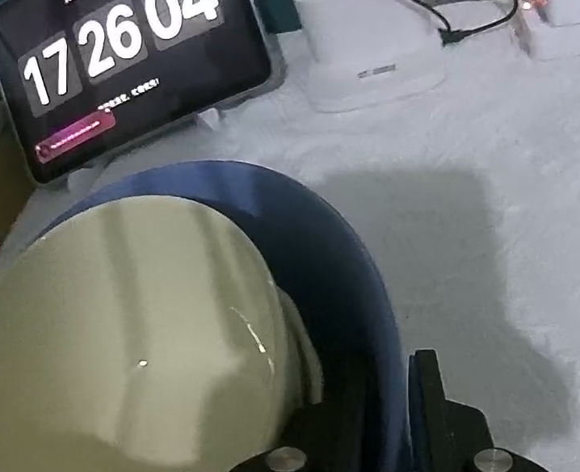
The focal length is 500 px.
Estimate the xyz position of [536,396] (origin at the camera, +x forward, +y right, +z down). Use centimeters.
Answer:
(16.9, 9.4, 6.4)

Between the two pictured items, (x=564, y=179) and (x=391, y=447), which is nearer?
(x=391, y=447)

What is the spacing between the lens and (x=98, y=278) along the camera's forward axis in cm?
15.9

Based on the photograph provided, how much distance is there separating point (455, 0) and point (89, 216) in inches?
13.60

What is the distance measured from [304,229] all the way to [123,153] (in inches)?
12.62

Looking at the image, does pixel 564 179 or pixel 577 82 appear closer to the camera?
pixel 564 179

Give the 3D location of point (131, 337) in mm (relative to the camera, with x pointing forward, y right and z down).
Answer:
(164, -56, 34)

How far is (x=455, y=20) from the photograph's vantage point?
34.7cm

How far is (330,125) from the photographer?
0.329m

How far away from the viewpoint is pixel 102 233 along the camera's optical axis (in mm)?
156

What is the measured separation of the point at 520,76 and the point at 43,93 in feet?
1.268

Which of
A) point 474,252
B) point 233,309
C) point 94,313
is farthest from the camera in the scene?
point 474,252

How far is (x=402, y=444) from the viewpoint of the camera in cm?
9.0

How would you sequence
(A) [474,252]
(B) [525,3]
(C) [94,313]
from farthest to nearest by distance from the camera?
(B) [525,3], (A) [474,252], (C) [94,313]

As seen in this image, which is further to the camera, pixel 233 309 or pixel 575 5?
pixel 575 5

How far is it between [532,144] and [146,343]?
0.220 m

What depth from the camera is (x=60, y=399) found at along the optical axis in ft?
0.509

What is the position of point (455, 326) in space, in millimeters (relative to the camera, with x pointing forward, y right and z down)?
(204, 71, 40)

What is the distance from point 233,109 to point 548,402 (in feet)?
1.030

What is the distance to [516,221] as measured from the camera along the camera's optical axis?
0.734 feet

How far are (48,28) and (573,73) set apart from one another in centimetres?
41.7

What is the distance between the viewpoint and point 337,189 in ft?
0.942

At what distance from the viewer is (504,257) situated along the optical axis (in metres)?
0.214
